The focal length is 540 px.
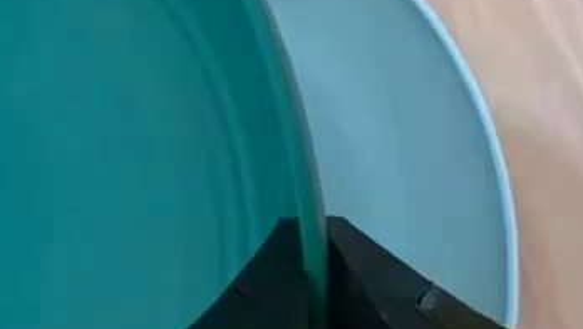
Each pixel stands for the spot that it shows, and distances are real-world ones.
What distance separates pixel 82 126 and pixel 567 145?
134mm

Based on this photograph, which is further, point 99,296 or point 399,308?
point 99,296

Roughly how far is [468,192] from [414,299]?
0.315ft

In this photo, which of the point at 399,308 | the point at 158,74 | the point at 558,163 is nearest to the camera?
the point at 399,308

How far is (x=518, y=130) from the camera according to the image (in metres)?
0.16

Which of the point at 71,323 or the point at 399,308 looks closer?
the point at 399,308

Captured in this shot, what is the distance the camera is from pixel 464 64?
0.16 meters

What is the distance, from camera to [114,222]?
0.455ft

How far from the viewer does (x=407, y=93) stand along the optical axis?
0.17 m

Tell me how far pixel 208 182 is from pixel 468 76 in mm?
84

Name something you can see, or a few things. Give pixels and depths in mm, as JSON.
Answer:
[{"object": "pale blue plate", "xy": [431, 143], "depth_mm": 165}]

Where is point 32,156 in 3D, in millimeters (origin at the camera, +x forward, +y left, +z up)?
(150, 74, 2)

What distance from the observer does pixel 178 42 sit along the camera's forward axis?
0.418ft

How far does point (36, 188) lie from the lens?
150 mm

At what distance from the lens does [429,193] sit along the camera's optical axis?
0.544 feet

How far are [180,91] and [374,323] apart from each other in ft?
0.26

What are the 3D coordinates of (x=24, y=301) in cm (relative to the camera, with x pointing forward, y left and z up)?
(15.2, 7.7, -3.9)

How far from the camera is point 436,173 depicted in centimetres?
16.5
